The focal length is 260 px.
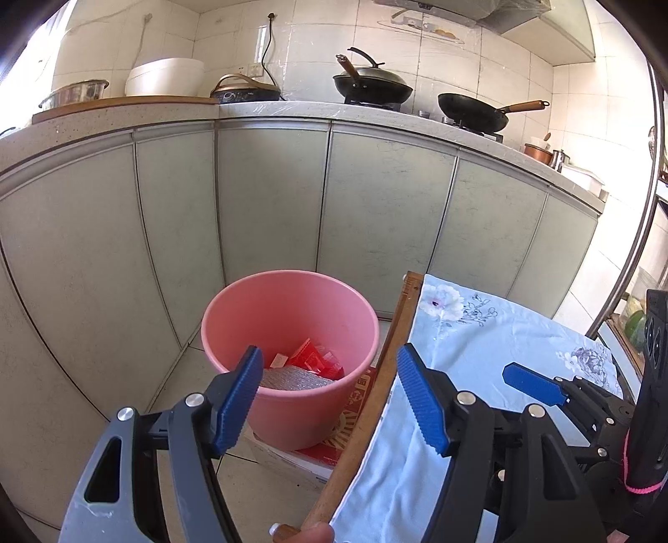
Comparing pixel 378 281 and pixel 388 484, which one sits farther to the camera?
pixel 378 281

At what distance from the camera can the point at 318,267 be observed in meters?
0.928

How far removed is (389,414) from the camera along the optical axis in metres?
0.224

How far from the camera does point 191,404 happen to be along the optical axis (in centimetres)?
6.9

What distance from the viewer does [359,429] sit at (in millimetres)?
208

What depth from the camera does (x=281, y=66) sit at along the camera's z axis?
953mm

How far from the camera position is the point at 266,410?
0.260 metres

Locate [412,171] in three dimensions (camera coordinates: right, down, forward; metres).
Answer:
(0.243, -0.340, 0.702)

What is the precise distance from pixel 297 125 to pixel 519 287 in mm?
1024

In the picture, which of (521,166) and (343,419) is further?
(521,166)

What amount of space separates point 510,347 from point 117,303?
75.7 cm

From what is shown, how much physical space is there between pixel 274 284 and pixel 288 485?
51.0 centimetres

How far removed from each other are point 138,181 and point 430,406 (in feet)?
2.108

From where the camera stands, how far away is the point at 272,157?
726 mm

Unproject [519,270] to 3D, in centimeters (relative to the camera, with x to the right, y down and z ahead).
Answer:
(73.9, -5.1, 81.9)

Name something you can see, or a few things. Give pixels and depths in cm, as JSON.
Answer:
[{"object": "flat red-and-white printed carton", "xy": [337, 436], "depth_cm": 40.2}, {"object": "pink bucket", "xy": [234, 309], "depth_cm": 35.2}]

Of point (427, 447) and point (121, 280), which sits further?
point (121, 280)

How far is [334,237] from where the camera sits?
855mm
